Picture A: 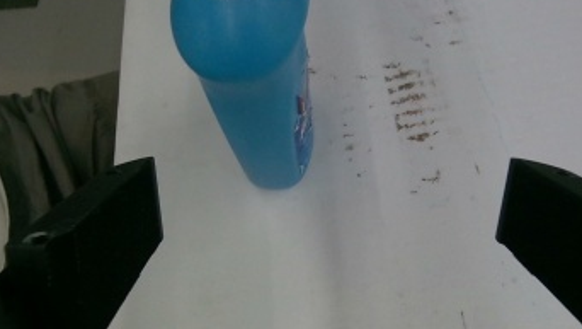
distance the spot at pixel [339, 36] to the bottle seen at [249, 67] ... 194 mm
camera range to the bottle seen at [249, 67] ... 147 mm
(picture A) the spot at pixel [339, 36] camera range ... 317 mm
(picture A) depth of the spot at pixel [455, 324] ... 240 mm
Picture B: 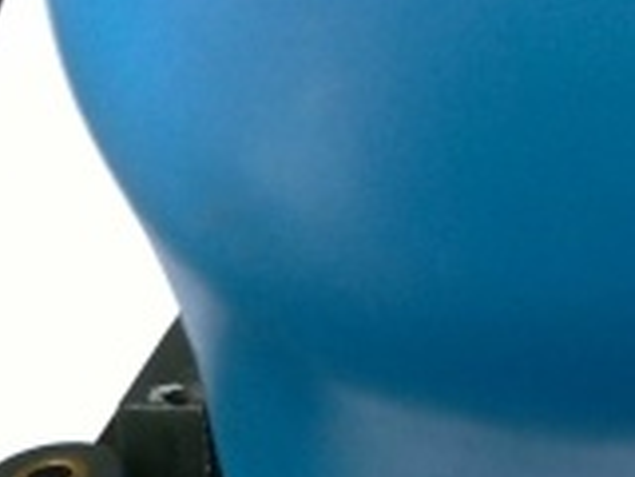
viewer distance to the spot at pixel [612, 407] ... 41 mm
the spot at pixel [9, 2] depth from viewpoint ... 352 mm
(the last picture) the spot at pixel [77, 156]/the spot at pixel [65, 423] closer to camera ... the spot at pixel [65, 423]
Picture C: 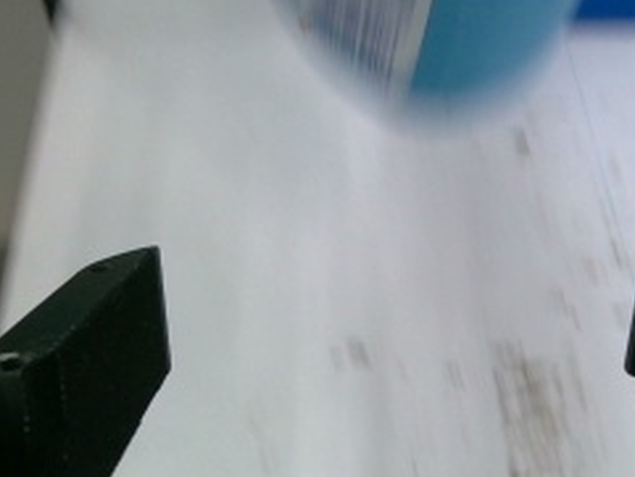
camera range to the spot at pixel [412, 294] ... 268 mm
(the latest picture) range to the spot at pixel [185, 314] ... 266 mm
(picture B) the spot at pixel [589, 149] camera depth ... 37 mm
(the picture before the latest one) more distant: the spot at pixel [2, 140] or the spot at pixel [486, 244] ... the spot at pixel [2, 140]
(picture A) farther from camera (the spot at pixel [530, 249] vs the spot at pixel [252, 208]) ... the spot at pixel [252, 208]
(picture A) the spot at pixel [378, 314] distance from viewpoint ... 245 mm
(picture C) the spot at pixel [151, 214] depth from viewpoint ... 288 mm
